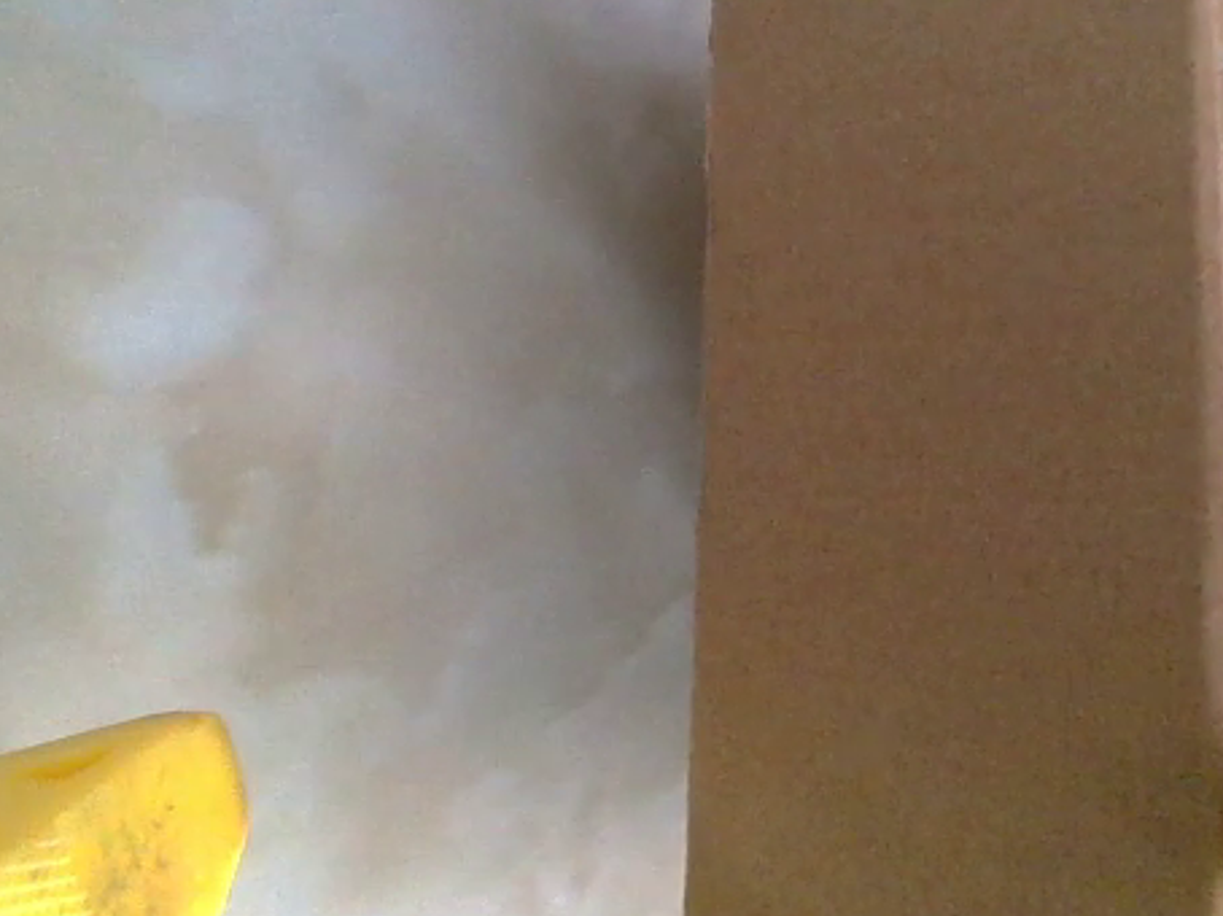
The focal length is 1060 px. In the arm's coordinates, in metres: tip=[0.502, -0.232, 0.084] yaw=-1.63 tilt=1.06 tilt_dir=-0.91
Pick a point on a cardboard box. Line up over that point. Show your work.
Cardboard box: at (960, 785)
Where the gripper would land: (321, 710)
Offset right in the picture ≈ 0.014 m
Offset up in the picture ≈ -0.001 m
Picture right, in the arm's axes = (cos(yaw), sin(yaw)) = (cos(-1.63), sin(-1.63)) = (-0.059, -0.998)
Picture up, in the arm's axes = (-sin(yaw), cos(yaw)) = (0.998, -0.059)
Move = offset right × picture right + offset up × picture up = 0.014 × (-0.059, -0.998) + (-0.001) × (0.998, -0.059) = (-0.002, -0.014) m
New position = tip + move = (0.502, -0.232) + (-0.002, -0.014) = (0.500, -0.246) m
Distance to move = √((-0.002)² + (-0.014)²) = 0.014 m
Lined up to begin with (within 0.02 m)? 0.014 < 0.02, so yes
